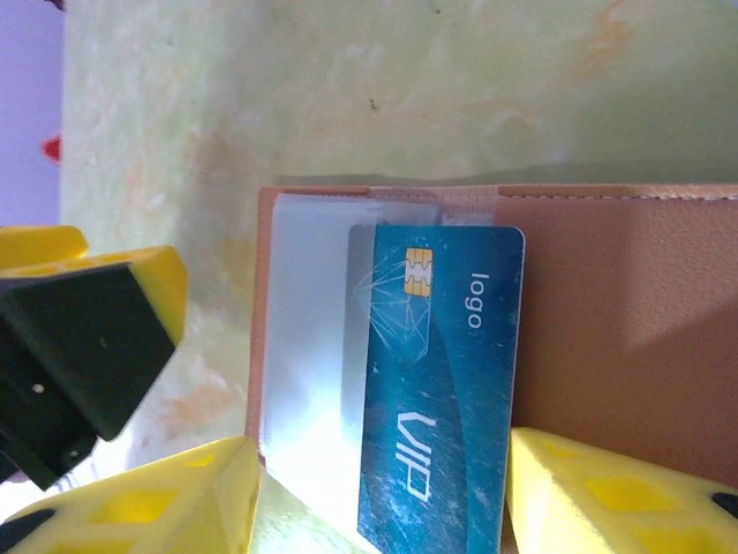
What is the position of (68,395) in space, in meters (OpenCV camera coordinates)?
(-0.092, 0.036, 0.135)

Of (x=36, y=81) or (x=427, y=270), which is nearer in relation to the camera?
(x=427, y=270)

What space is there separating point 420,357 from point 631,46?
0.077m

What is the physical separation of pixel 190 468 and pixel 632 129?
0.101 metres

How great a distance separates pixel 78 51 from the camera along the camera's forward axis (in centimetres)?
40.9

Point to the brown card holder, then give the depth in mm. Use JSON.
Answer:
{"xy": [600, 323], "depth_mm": 86}

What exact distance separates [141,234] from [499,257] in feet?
0.866

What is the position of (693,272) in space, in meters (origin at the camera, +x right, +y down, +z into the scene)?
(0.055, -0.001, 0.077)

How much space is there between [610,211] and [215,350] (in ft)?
0.592

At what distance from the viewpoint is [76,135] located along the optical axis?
16.54 inches

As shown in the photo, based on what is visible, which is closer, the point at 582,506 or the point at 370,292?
the point at 582,506

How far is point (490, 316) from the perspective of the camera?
0.307 ft

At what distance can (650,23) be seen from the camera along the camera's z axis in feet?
0.269

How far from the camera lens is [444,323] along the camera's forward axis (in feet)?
0.334

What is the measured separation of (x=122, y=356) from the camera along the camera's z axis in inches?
5.67

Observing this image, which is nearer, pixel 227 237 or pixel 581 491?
pixel 581 491

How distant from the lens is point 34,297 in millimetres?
122

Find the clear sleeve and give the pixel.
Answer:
[306, 346]

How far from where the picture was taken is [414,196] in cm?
11.9
